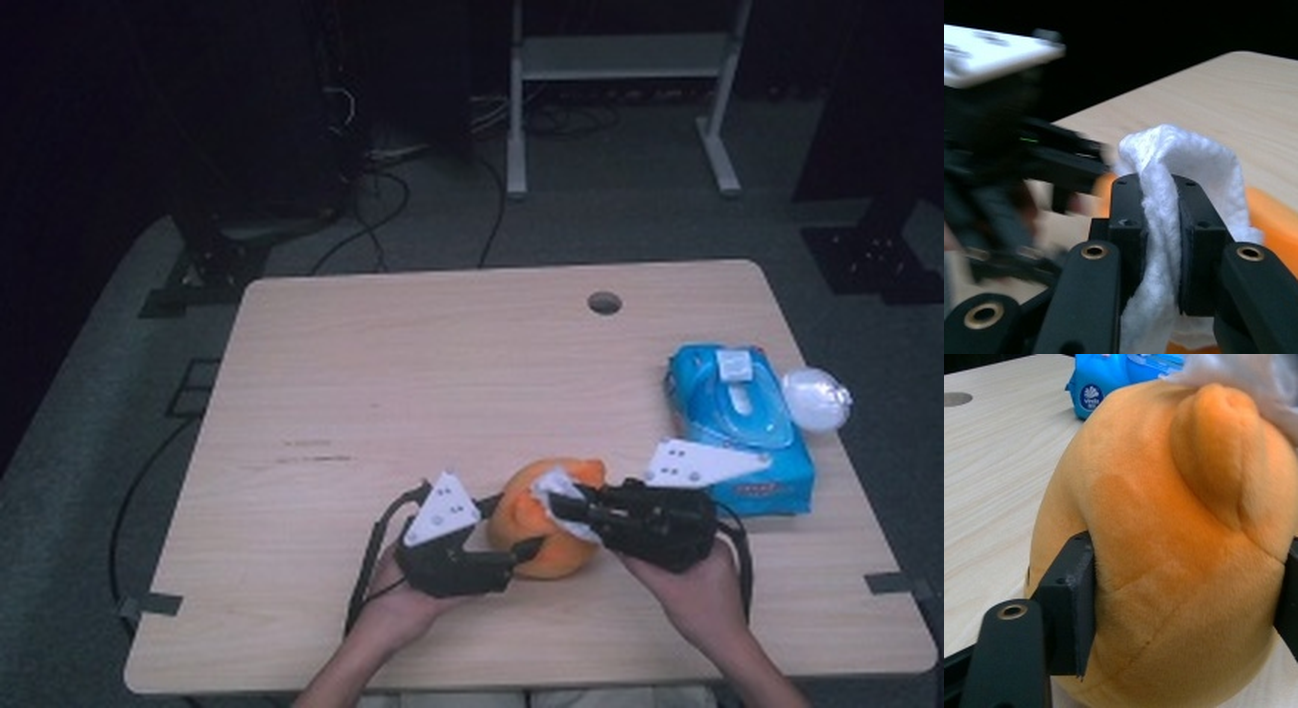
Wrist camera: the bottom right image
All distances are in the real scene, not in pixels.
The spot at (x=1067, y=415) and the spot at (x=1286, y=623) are 0.362m apart.
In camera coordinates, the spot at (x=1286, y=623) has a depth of 0.081m.
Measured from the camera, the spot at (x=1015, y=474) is 0.294m away.
